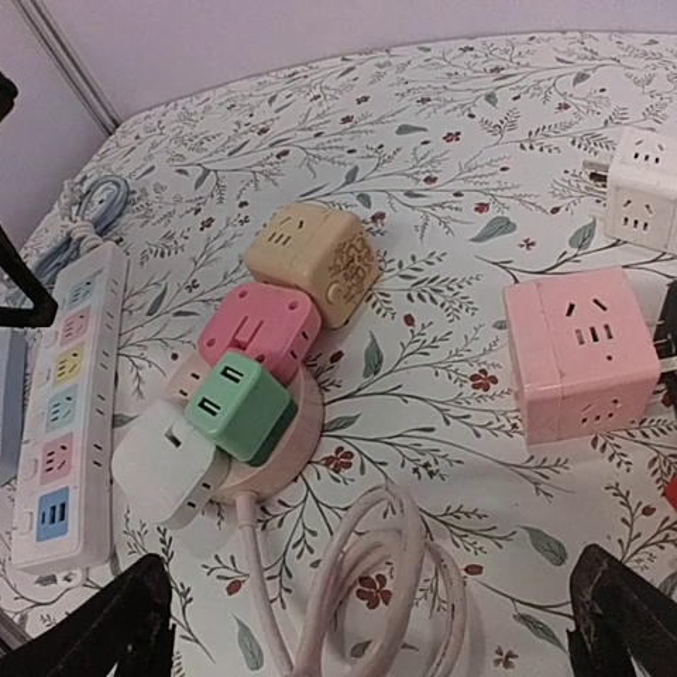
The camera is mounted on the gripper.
Suppose the camera faces due south. Is the pink cube at (586, 366) on the east or west side of the beige cube at (313, 250)? west
Using pixel coordinates with the origin at the top-left corner, does the pink cube at (586, 366) have a larger x value than the beige cube at (313, 250)? yes
If a photographer sorted just the pink cube at (586, 366) and the beige cube at (313, 250) into near and far layers, would the beige cube at (313, 250) go in the foreground or the background? the background
If a robot cleared objects in order of distance from the camera, nearest first, would the pink cube at (586, 366) be cleared before the beige cube at (313, 250)? yes
Scanning the photo from top to bottom, which of the green plug at (241, 408) or the beige cube at (313, 250) would you reach first? the beige cube
